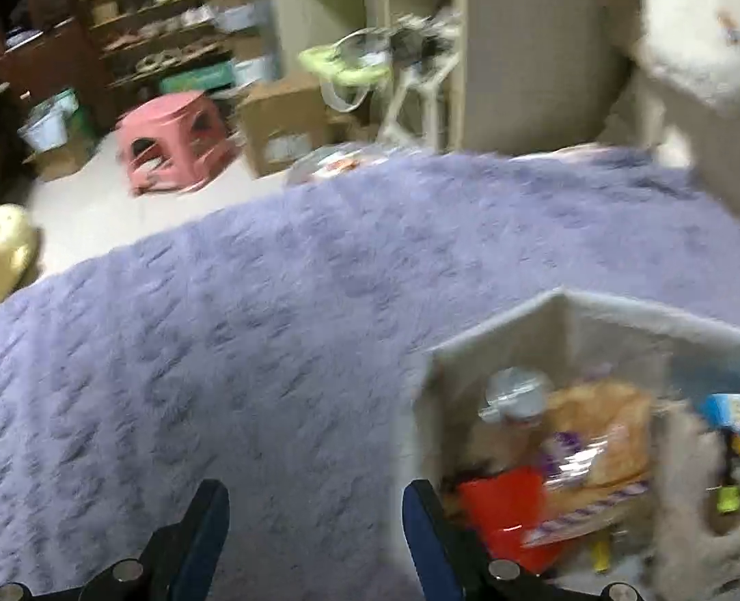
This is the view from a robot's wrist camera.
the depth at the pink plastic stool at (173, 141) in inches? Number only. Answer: 41.5
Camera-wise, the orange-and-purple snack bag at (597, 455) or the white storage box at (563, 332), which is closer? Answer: orange-and-purple snack bag
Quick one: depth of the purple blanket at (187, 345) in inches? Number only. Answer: 11.8
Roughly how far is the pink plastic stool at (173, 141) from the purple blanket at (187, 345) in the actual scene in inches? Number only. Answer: 39.1
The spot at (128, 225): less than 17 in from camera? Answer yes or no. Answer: No.
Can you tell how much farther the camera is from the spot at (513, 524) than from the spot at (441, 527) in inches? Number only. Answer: 3.6
